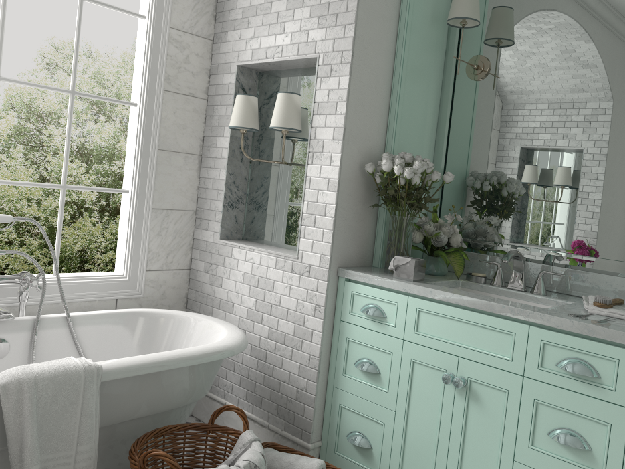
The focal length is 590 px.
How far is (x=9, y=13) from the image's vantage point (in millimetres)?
7562

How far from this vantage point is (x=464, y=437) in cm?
263

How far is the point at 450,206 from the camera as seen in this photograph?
3496 millimetres

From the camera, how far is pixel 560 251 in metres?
3.05

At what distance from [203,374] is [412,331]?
39.5 inches

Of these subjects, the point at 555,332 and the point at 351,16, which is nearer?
the point at 555,332

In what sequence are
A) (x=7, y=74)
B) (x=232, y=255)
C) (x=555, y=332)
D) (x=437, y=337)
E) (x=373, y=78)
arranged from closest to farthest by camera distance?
1. (x=555, y=332)
2. (x=437, y=337)
3. (x=373, y=78)
4. (x=232, y=255)
5. (x=7, y=74)

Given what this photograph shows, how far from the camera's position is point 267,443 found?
3.02 m

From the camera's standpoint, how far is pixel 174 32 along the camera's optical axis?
3.61 meters

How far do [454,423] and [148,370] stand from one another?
1.35 metres

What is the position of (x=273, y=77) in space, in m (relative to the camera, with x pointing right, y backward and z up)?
(-0.25, -3.68, 0.99)

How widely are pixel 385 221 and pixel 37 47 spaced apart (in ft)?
21.6

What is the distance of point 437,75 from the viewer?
3483 millimetres

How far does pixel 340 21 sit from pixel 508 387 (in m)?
1.96

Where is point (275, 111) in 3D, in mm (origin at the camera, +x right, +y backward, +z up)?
(-205, -3231, 676)

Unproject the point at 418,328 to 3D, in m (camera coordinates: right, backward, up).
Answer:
(0.50, -2.80, -0.44)

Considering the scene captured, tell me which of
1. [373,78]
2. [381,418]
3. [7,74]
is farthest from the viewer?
[7,74]

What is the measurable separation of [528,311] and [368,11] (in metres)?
1.71

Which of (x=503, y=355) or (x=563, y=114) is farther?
(x=563, y=114)

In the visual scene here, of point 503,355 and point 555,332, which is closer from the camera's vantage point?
point 555,332

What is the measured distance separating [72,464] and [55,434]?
0.47 ft

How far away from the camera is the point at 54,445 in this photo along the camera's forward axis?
2.22 meters

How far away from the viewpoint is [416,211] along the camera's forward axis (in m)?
3.08
